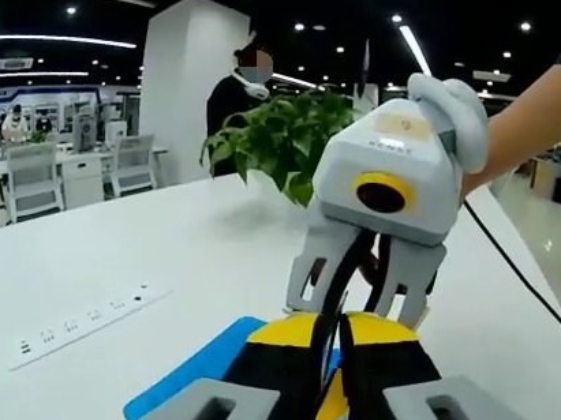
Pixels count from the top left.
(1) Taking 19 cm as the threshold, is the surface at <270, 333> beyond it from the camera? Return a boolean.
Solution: False
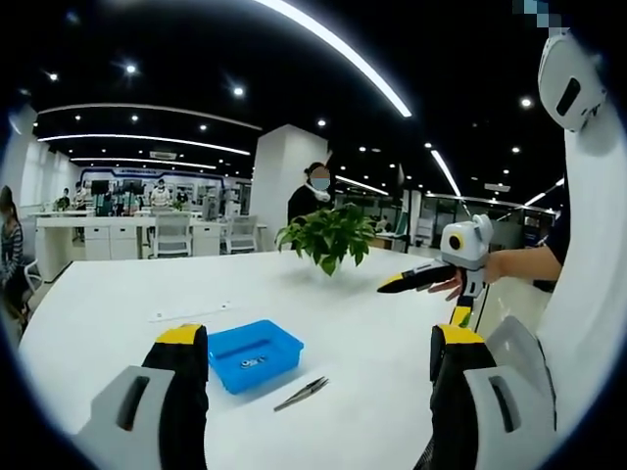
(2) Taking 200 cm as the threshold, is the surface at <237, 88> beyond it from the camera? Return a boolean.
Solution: True
